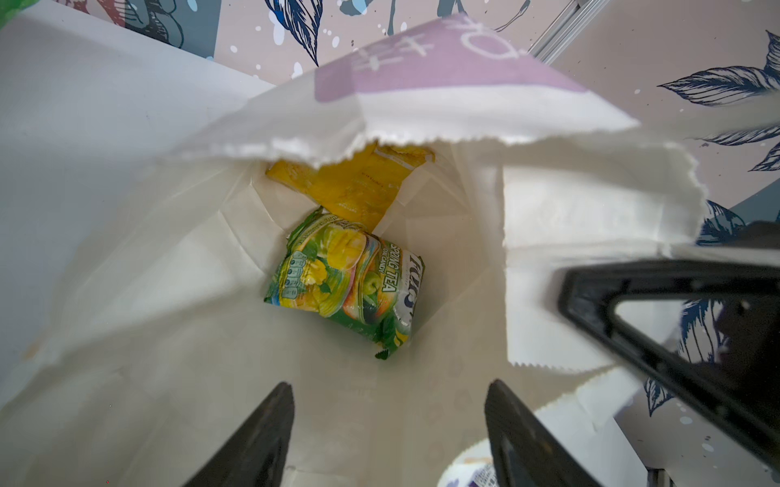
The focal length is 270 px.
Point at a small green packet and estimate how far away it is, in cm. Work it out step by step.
Position in the image: (345, 274)
Endpoints: (287, 250), (413, 313)
Size in pixels = sqrt((413 - 287)^2 + (313 - 250)^2) = 141 px
Physical size ≈ 11.8 cm
Depth = focal length * physical size / size in pixels = 270 * 11.8 / 141 = 22.6 cm
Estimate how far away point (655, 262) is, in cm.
8.3
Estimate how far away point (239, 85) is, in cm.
37.2
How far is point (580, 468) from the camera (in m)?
0.06
